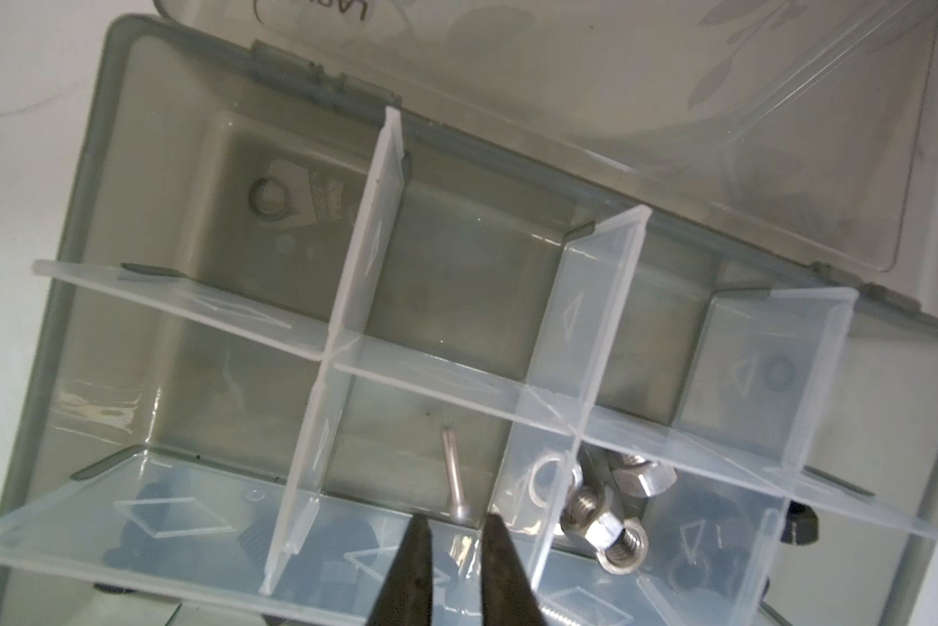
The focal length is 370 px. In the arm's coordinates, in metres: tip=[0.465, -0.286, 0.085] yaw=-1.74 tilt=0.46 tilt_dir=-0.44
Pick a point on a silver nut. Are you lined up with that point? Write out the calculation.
Silver nut: pixel (643, 477)
Where the gripper would land: (435, 452)
Offset right in the picture ≈ 0.079 m
Offset up in the picture ≈ -0.005 m
Picture right, in the arm's axes = (cos(yaw), sin(yaw)) = (cos(-1.74), sin(-1.74)) = (-0.168, -0.986)
Picture up, in the arm's axes = (-sin(yaw), cos(yaw)) = (0.986, -0.168)
Move = offset right × picture right + offset up × picture up = 0.079 × (-0.168, -0.986) + (-0.005) × (0.986, -0.168) = (-0.018, -0.077) m
Target = tip + move = (0.465, -0.286) + (-0.018, -0.077) = (0.447, -0.363) m
Length of the move = √((-0.018)² + (-0.077)²) = 0.079 m
Lined up (within 0.02 m)? 0.079 ≥ 0.02, so no
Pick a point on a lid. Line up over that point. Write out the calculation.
Lid: pixel (676, 101)
Where the gripper would land: (435, 452)
Offset right in the picture ≈ 0.100 m
Offset up in the picture ≈ 0.138 m
Picture right, in the arm's axes = (cos(yaw), sin(yaw)) = (cos(-1.74), sin(-1.74)) = (-0.168, -0.986)
Picture up, in the arm's axes = (-sin(yaw), cos(yaw)) = (0.986, -0.168)
Move = offset right × picture right + offset up × picture up = 0.100 × (-0.168, -0.986) + 0.138 × (0.986, -0.168) = (0.119, -0.122) m
Target = tip + move = (0.465, -0.286) + (0.119, -0.122) = (0.584, -0.408) m
Length of the move = √(0.119² + (-0.122)²) = 0.170 m
Lined up before the move (within 0.02 m)? 0.170 ≥ 0.02, so no
